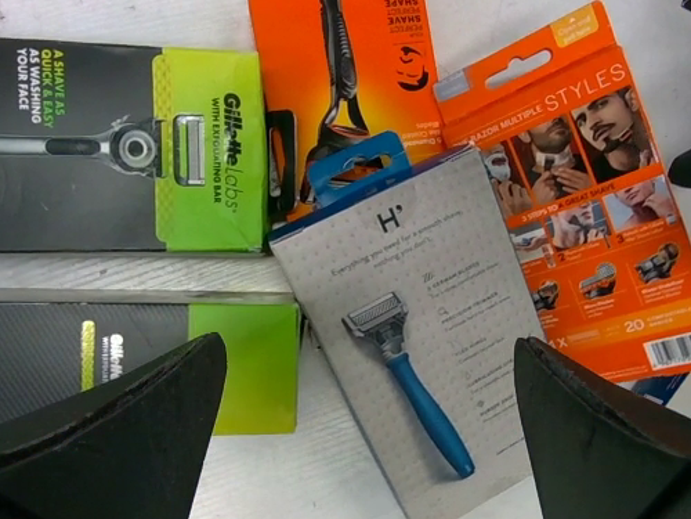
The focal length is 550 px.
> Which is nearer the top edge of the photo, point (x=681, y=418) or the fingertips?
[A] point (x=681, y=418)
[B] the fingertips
[B] the fingertips
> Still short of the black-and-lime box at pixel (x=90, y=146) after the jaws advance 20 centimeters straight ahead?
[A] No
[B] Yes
[A] No
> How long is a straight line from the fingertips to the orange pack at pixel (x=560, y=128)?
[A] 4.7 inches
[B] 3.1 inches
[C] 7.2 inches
[C] 7.2 inches
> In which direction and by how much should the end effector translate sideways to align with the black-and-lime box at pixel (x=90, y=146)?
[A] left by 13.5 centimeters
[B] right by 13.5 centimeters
[A] left by 13.5 centimeters
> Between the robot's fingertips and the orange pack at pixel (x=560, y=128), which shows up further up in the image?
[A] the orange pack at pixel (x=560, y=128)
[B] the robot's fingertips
[A] the orange pack at pixel (x=560, y=128)
